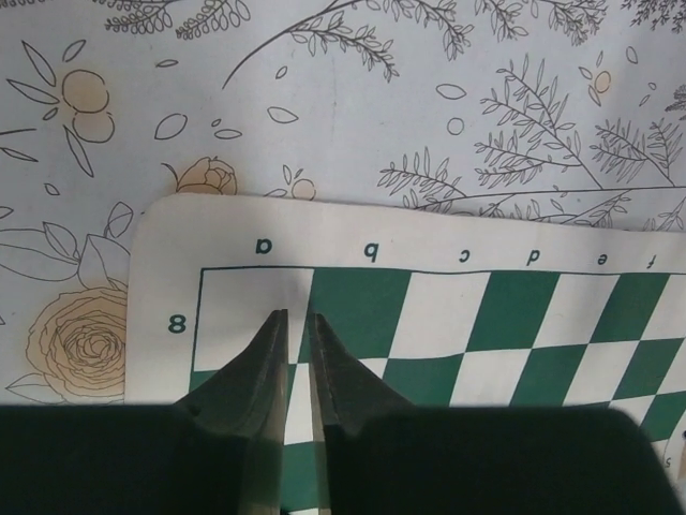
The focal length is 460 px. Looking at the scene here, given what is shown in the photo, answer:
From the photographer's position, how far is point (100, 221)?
0.119 m

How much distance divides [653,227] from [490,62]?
4.82 inches

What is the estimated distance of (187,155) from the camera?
0.122m

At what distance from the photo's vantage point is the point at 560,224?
7.48 inches

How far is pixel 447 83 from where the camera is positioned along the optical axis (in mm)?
146

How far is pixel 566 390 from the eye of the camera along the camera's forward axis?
0.234 metres

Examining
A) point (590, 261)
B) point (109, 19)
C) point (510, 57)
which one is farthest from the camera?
point (590, 261)

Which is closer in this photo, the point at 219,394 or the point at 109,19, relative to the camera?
the point at 219,394

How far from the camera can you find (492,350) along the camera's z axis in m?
0.200

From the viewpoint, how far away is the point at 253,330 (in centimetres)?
14.9

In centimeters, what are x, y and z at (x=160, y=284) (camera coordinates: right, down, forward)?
(-5.4, 0.8, 13.1)

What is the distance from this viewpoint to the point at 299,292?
151 mm

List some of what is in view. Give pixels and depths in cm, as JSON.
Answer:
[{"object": "board", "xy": [451, 311], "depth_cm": 18.1}]

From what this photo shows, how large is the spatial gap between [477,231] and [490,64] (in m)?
0.056

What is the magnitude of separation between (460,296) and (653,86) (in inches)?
4.22

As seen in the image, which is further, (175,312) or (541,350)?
(541,350)

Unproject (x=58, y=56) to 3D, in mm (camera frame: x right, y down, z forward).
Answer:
(-67, -47, 102)

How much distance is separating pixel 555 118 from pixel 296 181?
0.322 feet
